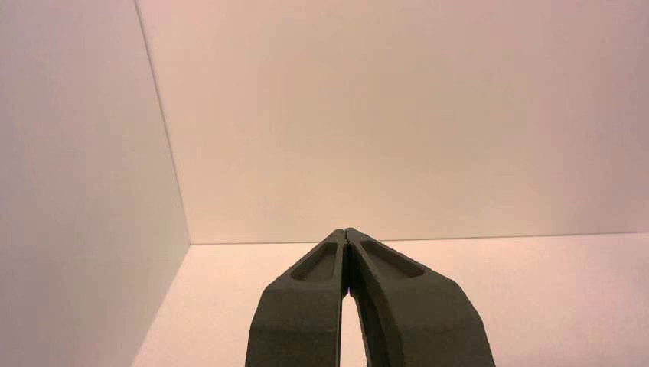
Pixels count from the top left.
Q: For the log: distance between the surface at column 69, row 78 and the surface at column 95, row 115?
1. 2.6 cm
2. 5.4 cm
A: 2.
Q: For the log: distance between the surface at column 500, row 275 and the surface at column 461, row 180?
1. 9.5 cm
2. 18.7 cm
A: 2.
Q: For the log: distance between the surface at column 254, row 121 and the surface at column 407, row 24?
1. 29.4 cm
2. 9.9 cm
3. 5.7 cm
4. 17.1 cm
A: 1.
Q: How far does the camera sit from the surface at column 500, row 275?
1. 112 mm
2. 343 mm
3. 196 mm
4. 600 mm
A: 4.
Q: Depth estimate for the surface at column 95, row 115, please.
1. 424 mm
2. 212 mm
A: 1.
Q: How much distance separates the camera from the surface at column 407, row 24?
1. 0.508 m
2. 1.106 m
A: 1.
